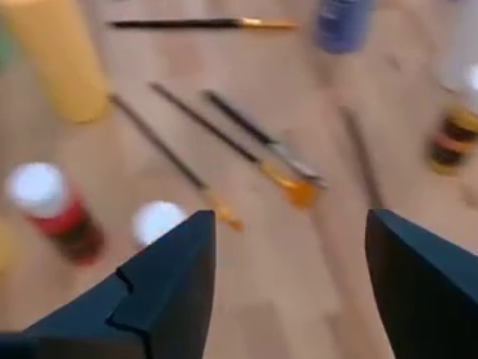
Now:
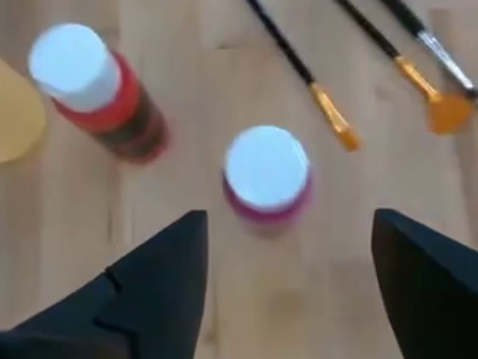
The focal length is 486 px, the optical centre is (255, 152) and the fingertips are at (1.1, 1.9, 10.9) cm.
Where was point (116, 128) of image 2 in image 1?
[70, 230]
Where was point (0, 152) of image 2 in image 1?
out of view
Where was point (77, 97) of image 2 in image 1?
[43, 205]
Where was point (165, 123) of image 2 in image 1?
[104, 230]
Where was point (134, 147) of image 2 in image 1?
[83, 246]
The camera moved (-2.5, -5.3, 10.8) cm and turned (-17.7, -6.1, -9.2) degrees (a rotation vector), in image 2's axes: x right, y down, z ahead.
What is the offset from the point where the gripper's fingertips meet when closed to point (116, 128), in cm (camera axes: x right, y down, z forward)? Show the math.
Match in image 1: (70, 230)
Lens distortion: small
Corrected for the turn = (70, 230) rotated by (17.7, 6.1, 9.2) degrees = (128, 53)
Disparity in y = 53 - 128 = -75 px
Pixels from centre = 53 - 152 = -99 px
Depth = (focal length × move down - pixels from centre × move ahead) / disparity = (486 × (-5.3) - (-99) × 10.8) / (-75) = (-2575.8 - (-1069.2)) / (-75) = -1506.6 / (-75) = 20.1 cm
Right of the camera = (x - centre x) × depth / focal length = (116 - 255) × 20.1 / 486 = -5.7 cm
Down from the camera = (y - centre y) × depth / focal length = (128 - 152) × 20.1 / 486 = -1.0 cm
Offset = (right, down, depth) - fingertips = (-5.7, -1.0, 20.1) - (1.1, 1.9, 10.9) = (-6.8, -2.9, 9.2) cm
Between the fingers? no
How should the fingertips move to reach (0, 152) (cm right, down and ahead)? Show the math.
Match in image 1: out of view, so can't triangulate
Depth by eye ≈ 24.7 cm
Right of the camera = (x - centre x) × depth / focal length = (0 - 255) × 24.7 / 486 = -13.0 cm
Down from the camera = (y - centre y) × depth / focal length = (152 - 152) × 24.7 / 486 = 0.0 cm
Offset = (right, down, depth) - fingertips = (-13.0, 0.0, 24.7) - (1.1, 1.9, 10.9) = (-14.1, -1.9, 13.8) cm
Between the fingers? no
